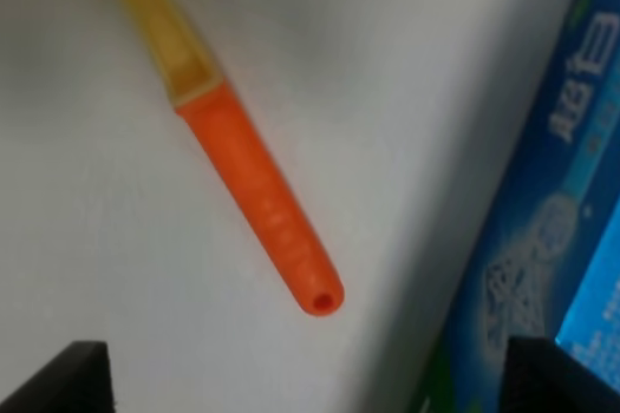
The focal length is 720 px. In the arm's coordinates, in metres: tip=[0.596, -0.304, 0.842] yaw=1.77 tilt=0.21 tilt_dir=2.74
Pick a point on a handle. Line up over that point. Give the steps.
Handle: pixel (265, 209)
Where the gripper would land: (265, 250)
Gap right in the image: about -0.001 m
Gap up in the image: about 0.012 m
Image right, in the arm's axes = (cos(yaw), sin(yaw)) = (cos(1.77), sin(1.77)) = (-0.198, 0.980)
Image up, in the arm's axes = (-sin(yaw), cos(yaw)) = (-0.980, -0.198)
Move = gap right * image right + gap up * image up = -0.001 * (-0.198, 0.980) + 0.012 * (-0.980, -0.198) = (-0.012, -0.003) m
Target = tip + move = (0.596, -0.304) + (-0.012, -0.003) = (0.584, -0.307) m
Length of the move = sqrt((-0.012)^2 + (-0.003)^2) = 0.012 m
Lined up already (within 0.02 m)? 0.012 < 0.02, so yes
